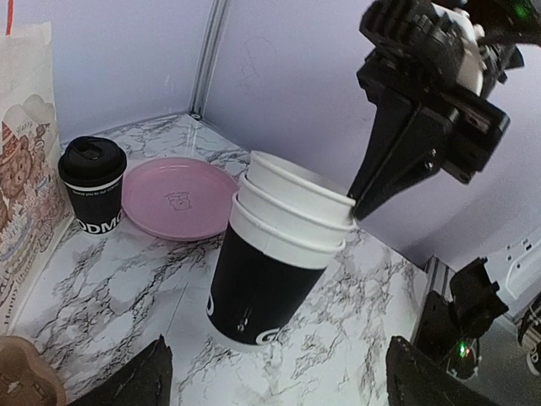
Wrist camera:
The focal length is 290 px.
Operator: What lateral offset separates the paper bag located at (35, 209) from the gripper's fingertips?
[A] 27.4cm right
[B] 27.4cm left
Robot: B
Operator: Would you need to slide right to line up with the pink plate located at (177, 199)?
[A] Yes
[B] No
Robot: B
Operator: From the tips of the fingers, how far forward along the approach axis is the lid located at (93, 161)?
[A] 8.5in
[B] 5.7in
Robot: A
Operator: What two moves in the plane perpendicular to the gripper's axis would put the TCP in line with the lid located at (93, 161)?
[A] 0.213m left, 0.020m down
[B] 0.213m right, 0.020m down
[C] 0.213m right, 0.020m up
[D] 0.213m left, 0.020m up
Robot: D
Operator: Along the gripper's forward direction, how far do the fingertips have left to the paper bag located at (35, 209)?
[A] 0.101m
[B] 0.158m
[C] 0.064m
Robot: B
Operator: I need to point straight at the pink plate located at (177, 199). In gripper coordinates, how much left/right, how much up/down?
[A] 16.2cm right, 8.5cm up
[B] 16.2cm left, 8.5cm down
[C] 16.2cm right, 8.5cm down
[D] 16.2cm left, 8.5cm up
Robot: B
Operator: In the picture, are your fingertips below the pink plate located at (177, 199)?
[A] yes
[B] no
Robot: A
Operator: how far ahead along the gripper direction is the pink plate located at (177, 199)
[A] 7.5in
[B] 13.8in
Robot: B
